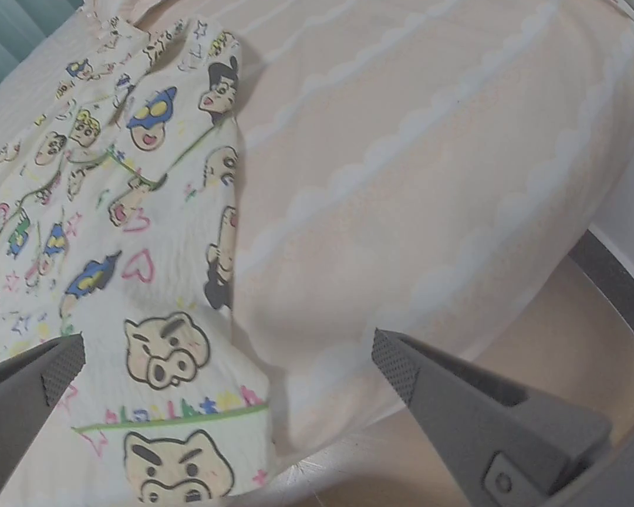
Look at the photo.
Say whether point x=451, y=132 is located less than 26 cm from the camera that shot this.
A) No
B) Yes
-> B
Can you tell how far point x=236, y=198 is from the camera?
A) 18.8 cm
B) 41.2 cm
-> A
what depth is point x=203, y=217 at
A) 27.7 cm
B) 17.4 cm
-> B
